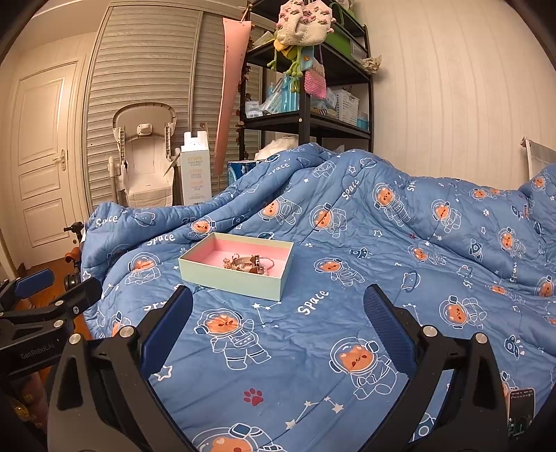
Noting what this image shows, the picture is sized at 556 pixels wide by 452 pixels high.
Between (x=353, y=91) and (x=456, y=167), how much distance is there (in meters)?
0.92

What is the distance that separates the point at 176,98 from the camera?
1330 mm

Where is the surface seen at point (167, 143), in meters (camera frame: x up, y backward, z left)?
(0.574, -1.296, 0.780)

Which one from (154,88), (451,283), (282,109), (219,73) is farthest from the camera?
(219,73)

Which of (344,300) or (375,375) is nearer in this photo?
(375,375)

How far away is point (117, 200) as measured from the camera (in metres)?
1.13

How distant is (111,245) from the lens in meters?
0.38

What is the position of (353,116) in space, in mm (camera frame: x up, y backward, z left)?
(682, -1172, -480)

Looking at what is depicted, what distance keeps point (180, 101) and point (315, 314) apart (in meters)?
1.74

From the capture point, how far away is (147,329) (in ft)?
0.22

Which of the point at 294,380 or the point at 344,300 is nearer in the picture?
the point at 294,380

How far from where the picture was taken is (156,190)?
121.9cm

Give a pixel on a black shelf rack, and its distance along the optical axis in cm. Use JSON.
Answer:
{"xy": [306, 118], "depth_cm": 83.5}

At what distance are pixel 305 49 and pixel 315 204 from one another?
68.7 centimetres

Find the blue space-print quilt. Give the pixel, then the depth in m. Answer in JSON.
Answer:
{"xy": [348, 278], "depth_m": 0.405}

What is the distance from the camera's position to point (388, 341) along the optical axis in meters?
0.08

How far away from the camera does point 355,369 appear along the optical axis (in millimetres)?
210

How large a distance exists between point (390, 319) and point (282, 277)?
0.907 feet

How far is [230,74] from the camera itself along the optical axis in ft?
2.90
